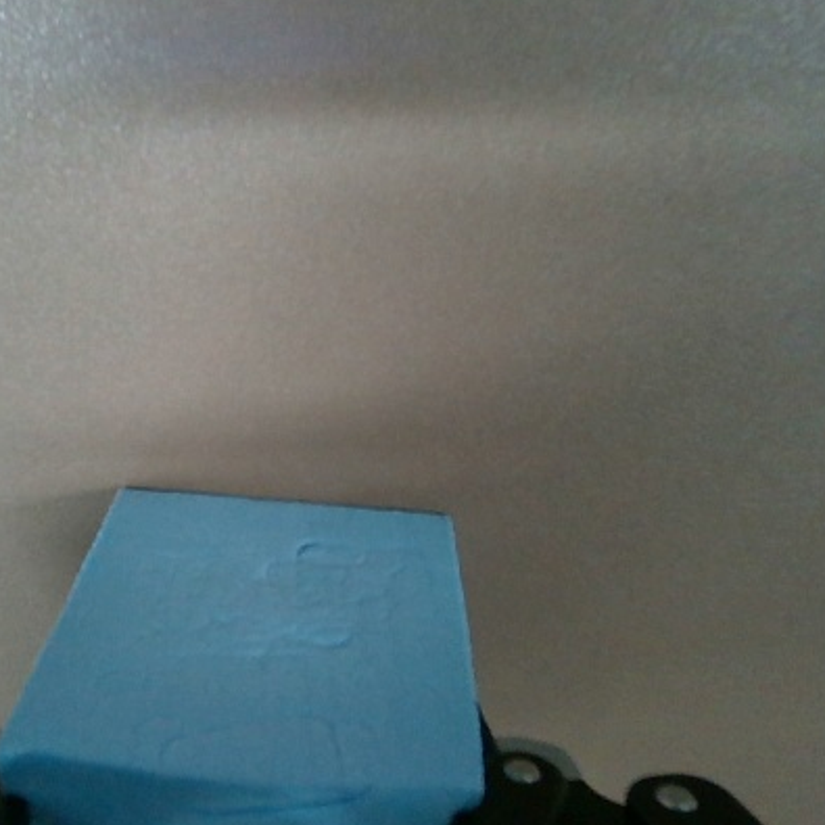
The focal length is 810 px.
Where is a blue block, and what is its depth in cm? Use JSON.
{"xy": [245, 723], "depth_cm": 11.0}
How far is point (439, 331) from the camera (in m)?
0.130
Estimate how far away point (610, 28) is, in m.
0.110
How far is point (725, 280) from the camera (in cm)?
12.4
